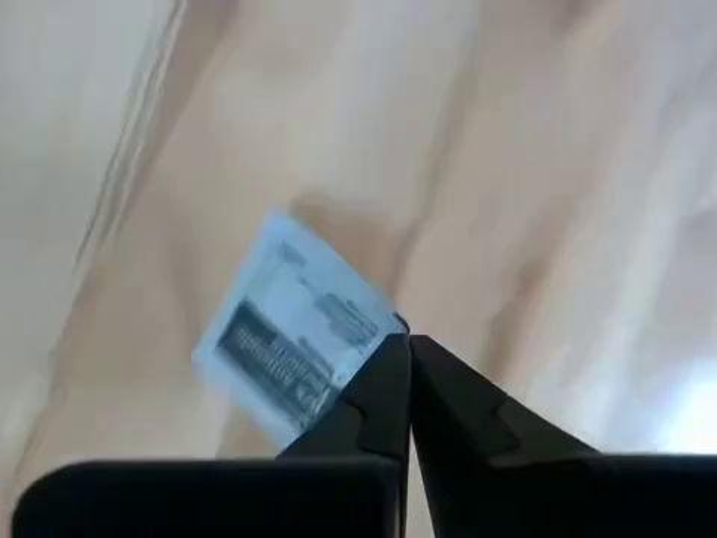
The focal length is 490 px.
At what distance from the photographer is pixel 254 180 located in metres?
0.139

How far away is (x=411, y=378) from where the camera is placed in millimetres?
84

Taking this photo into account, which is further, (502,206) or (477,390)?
(502,206)

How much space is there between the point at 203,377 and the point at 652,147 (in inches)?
6.49

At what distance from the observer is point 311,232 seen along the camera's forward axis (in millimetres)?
144

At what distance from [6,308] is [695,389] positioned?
0.753 ft

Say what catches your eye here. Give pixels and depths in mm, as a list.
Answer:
- packet [299,342]: 146 mm

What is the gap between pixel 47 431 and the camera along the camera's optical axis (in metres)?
0.136

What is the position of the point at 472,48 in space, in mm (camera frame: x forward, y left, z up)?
(147, -35, 67)

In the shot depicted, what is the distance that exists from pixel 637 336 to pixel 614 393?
0.86 inches

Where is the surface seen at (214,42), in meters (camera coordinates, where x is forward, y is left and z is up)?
(0.133, 0.039, 0.062)

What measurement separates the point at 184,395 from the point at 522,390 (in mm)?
109

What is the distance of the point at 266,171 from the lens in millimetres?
139

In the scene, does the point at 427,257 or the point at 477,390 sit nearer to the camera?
the point at 477,390

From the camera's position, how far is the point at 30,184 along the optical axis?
0.128 meters

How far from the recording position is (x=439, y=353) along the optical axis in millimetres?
93

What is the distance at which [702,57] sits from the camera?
16.3 centimetres

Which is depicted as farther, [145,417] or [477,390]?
[145,417]
